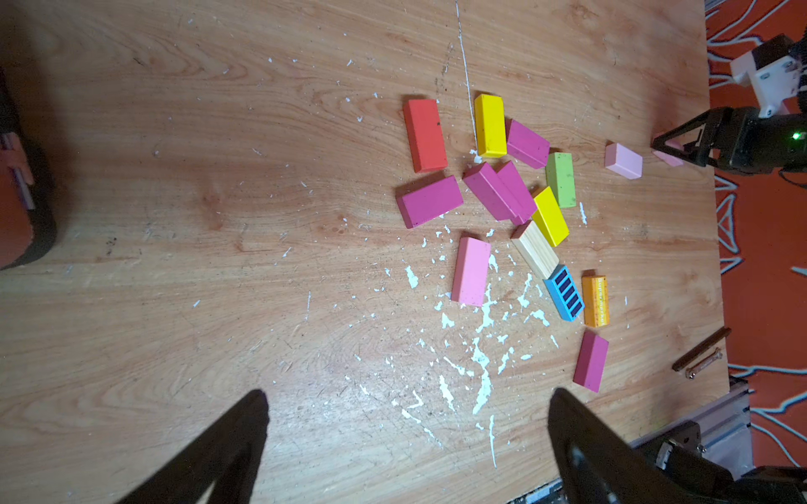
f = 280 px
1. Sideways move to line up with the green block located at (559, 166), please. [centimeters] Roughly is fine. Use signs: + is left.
-18
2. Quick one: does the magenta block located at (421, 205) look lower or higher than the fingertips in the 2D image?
higher
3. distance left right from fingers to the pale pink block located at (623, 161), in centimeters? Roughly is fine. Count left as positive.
-29
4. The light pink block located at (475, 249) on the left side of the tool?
nope
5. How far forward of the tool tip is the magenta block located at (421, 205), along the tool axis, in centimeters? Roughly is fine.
18
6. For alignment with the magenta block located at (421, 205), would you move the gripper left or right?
right
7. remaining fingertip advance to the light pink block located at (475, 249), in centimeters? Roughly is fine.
18
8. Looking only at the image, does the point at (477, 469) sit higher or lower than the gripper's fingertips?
lower
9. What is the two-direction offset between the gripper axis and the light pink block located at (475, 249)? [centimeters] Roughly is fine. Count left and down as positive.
[-7, 4]
